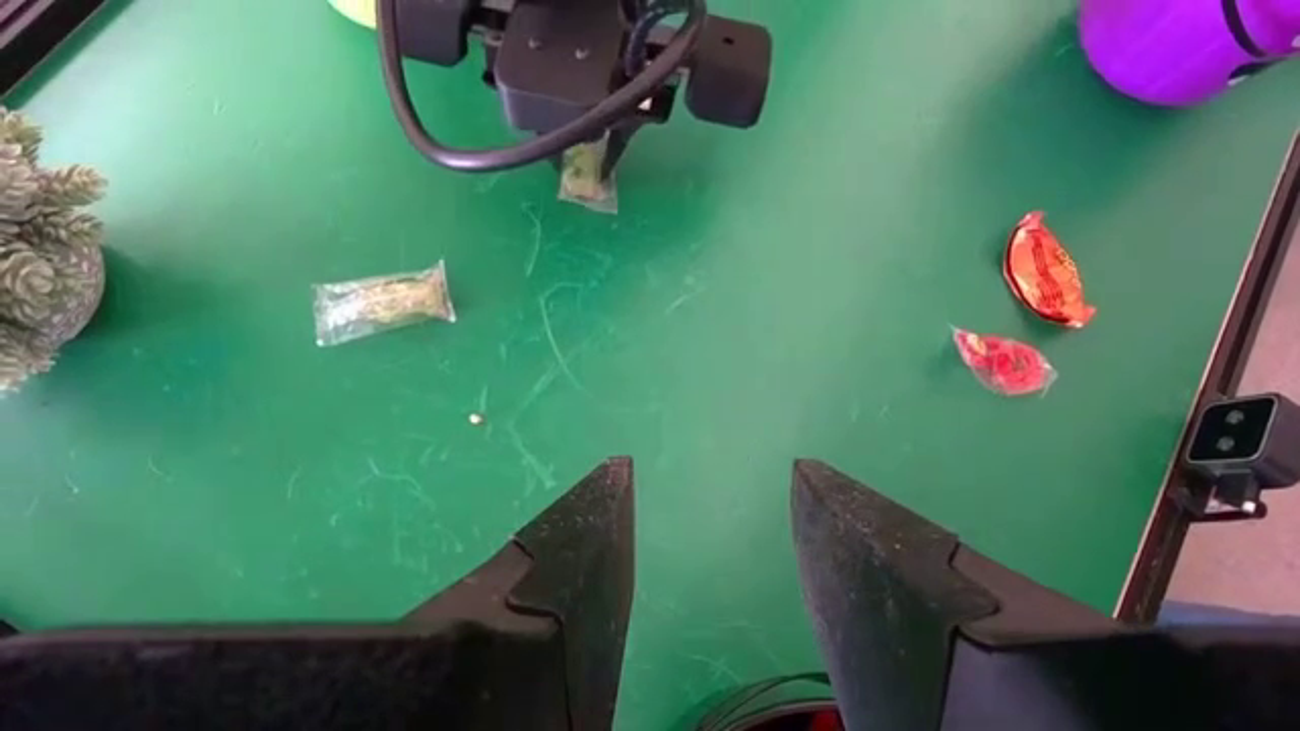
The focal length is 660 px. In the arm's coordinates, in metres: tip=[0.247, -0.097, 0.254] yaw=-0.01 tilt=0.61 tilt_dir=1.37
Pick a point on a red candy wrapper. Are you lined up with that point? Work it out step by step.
Red candy wrapper: at (1041, 271)
Spot straight below the gripper: (616, 526)
Error right in the image ~ 0.259 m
Error up in the image ~ 0.153 m
Image right, in the arm's axes = (cos(yaw), sin(yaw)) = (cos(-0.01), sin(-0.01)) = (1.000, -0.010)
Image up, in the arm's axes = (-sin(yaw), cos(yaw)) = (0.010, 1.000)
Move = error right * image right + error up * image up = 0.259 * (1.000, -0.010) + 0.153 * (0.010, 1.000) = (0.261, 0.150) m
Goal = tip + move = (0.247, -0.097) + (0.261, 0.150) = (0.508, 0.053) m
Distance to move = sqrt(0.261**2 + 0.150**2) = 0.301 m
Lined up (within 0.02 m)? 0.301 >= 0.02, so no
